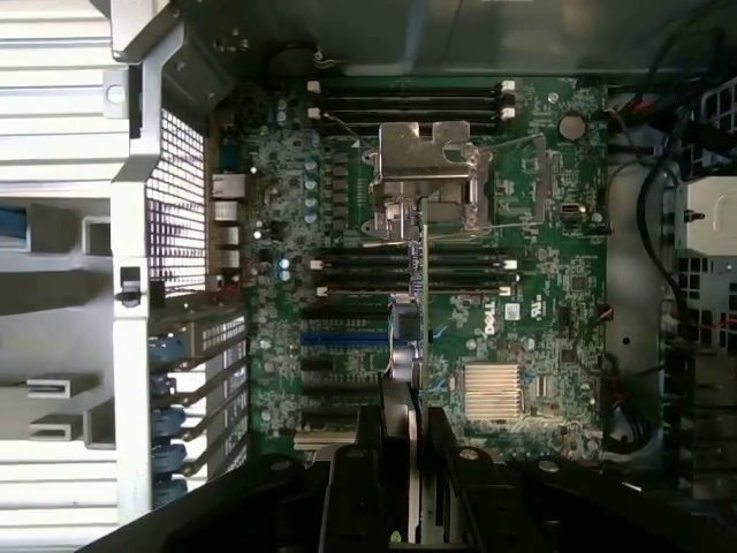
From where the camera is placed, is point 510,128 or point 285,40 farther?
point 510,128

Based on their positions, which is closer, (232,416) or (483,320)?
(232,416)

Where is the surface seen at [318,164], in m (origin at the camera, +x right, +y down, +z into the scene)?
(-0.039, -0.093, 0.357)

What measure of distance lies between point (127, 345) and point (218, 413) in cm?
10.2

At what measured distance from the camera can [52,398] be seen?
15.02 inches

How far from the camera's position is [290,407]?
366 mm

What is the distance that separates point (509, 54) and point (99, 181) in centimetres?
34.6

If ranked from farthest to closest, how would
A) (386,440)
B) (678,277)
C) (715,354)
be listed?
(678,277)
(715,354)
(386,440)

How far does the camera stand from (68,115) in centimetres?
38.4

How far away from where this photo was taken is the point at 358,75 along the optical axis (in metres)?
0.354

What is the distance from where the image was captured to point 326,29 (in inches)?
11.55

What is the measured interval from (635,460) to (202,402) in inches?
13.20

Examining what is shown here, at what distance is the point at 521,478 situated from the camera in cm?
9.9

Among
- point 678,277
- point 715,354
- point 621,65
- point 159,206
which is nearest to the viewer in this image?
point 159,206

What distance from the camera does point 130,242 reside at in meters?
0.211

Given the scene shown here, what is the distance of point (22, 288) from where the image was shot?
31.1cm

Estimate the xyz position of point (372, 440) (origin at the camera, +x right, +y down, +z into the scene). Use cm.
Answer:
(0.1, 4.3, 12.2)

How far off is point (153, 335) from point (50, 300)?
0.158 meters

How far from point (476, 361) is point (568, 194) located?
15.0 cm

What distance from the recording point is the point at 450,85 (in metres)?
0.351

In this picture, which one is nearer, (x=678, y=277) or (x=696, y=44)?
(x=696, y=44)

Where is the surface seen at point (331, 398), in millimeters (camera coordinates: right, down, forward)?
(-29, 93, 364)

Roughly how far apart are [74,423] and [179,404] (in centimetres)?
17.9
